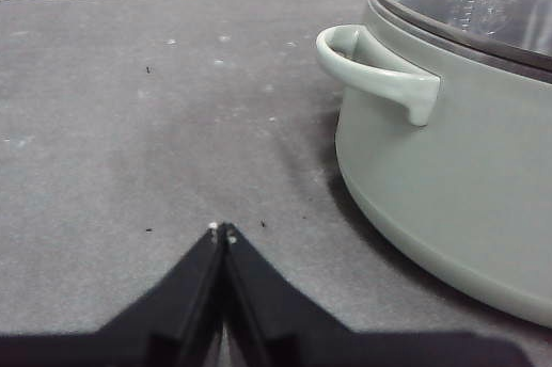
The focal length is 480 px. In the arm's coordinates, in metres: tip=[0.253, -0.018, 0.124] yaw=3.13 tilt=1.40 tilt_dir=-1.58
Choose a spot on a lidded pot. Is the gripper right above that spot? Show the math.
Lidded pot: at (455, 154)
Going straight down, the gripper lands: below the picture
Gap right in the picture ≈ 0.102 m
Gap up in the picture ≈ 0.082 m
Picture right, in the arm's axes = (cos(yaw), sin(yaw)) = (cos(3.13), sin(3.13)) = (-1.000, 0.012)
Picture up, in the arm's axes = (-sin(yaw), cos(yaw)) = (-0.012, -1.000)
Move = gap right × picture right + gap up × picture up = 0.102 × (-1.000, 0.012) + 0.082 × (-0.012, -1.000) = (-0.103, -0.081) m
New position = tip + move = (0.253, -0.018) + (-0.103, -0.081) = (0.150, -0.099) m
Length of the move = √((-0.103)² + (-0.081)²) = 0.131 m
Lined up (within 0.02 m)? 0.131 ≥ 0.02, so no
